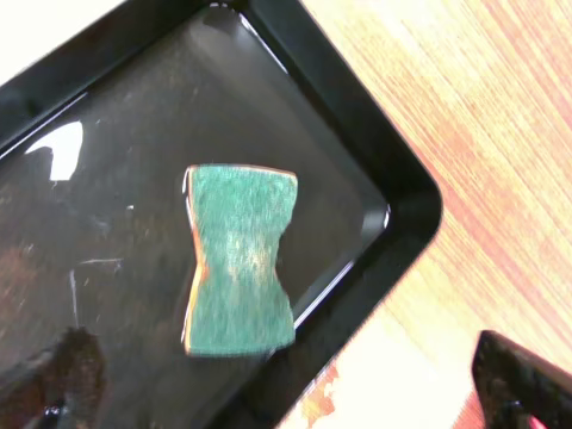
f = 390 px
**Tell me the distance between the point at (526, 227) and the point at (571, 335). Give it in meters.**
It comes to 0.103 meters.

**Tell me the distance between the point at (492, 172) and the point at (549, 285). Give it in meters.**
It comes to 0.107 meters.

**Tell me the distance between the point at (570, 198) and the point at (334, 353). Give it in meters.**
It comes to 0.259 meters.

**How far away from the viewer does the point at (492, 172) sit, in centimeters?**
29.1 centimeters from the camera.

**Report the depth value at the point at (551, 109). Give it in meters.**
0.314 meters, roughly.

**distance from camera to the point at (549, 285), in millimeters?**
Maybe 308 millimeters.

